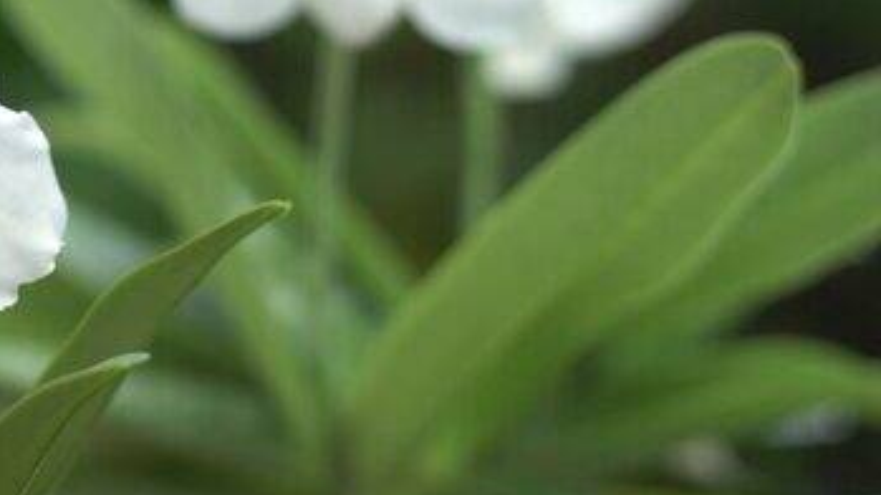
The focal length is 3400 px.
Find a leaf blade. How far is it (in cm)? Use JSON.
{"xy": [581, 233], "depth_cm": 59.3}
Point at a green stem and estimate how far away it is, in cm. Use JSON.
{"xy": [331, 160], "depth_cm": 63.5}
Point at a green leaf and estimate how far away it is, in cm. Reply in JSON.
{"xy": [155, 140], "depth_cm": 63.5}
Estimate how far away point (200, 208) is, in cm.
63.2
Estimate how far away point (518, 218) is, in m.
0.592
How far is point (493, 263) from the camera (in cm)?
60.0
